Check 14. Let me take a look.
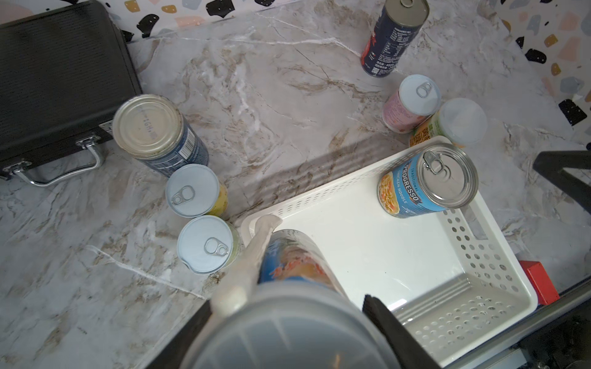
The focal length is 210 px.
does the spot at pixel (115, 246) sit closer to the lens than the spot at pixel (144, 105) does No
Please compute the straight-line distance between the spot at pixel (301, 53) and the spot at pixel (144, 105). It comes to 313 mm.
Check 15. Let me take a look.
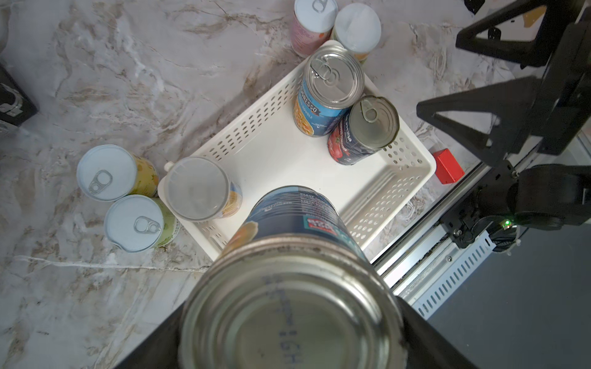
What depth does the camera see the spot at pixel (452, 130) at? It's 188 mm away.
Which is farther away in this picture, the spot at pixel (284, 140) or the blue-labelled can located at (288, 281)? The farther one is the spot at pixel (284, 140).
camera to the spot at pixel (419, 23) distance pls The camera is 442 mm from the spot at pixel (419, 23).
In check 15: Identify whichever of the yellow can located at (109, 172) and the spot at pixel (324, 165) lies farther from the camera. That would be the spot at pixel (324, 165).
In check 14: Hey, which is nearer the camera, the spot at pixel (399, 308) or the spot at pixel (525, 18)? The spot at pixel (399, 308), by the look of it.
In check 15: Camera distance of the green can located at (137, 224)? Depth: 284 mm.
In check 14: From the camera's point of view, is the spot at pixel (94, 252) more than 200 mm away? Yes
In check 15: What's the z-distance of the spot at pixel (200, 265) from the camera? Its depth is about 346 mm.
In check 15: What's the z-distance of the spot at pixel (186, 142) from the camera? I'd estimate 359 mm.
